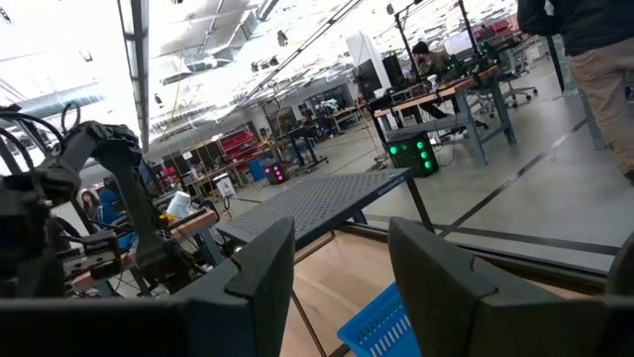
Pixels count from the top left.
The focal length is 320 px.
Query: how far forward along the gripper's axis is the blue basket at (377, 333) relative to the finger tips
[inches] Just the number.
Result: 6.8
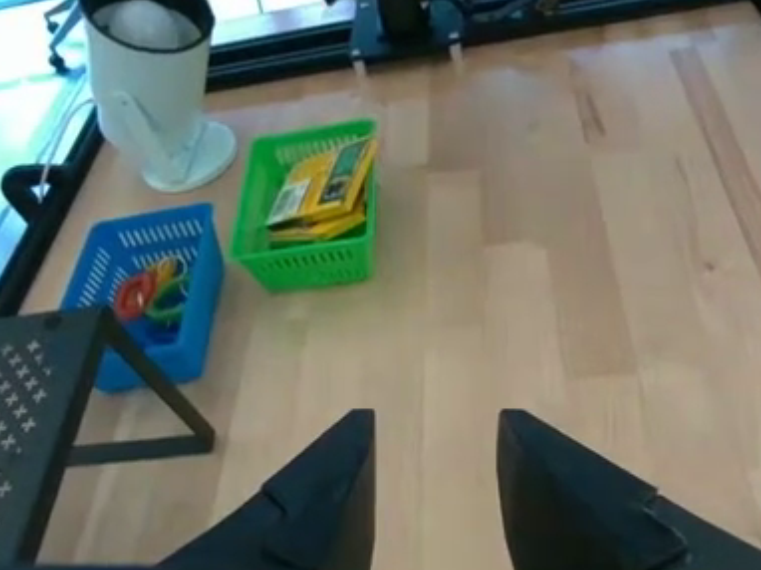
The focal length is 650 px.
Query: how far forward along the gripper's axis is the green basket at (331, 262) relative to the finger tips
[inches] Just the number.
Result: 15.3
